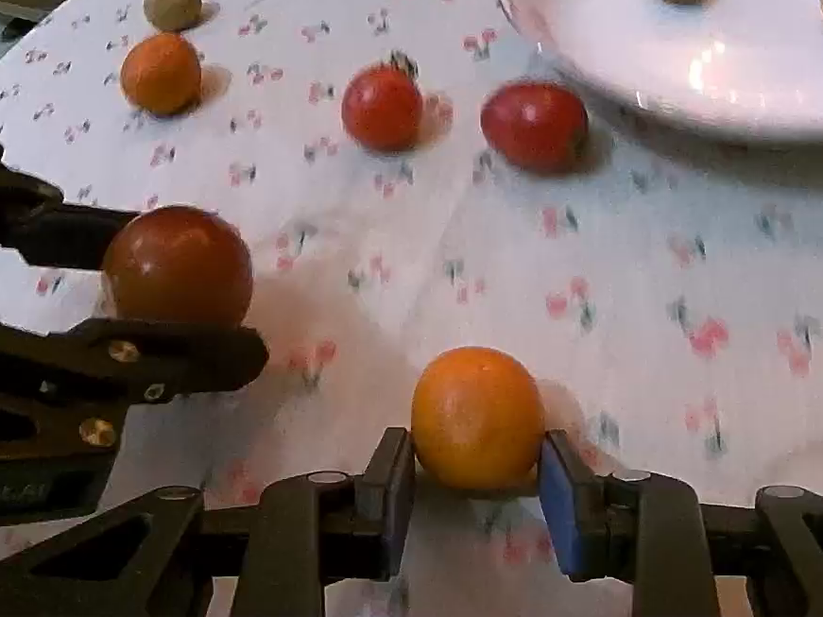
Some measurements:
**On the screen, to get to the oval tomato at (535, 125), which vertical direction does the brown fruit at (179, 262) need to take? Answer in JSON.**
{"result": "up"}

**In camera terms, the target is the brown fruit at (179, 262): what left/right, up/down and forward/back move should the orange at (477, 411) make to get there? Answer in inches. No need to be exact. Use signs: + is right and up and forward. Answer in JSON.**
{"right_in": -3, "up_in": 1, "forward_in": 1}

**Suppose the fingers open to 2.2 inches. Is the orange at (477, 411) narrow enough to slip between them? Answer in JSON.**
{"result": true}

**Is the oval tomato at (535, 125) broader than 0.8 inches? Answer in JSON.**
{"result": true}

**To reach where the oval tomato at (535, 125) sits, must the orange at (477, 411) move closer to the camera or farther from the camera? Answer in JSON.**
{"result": "farther"}

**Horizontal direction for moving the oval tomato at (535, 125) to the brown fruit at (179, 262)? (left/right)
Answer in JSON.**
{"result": "left"}

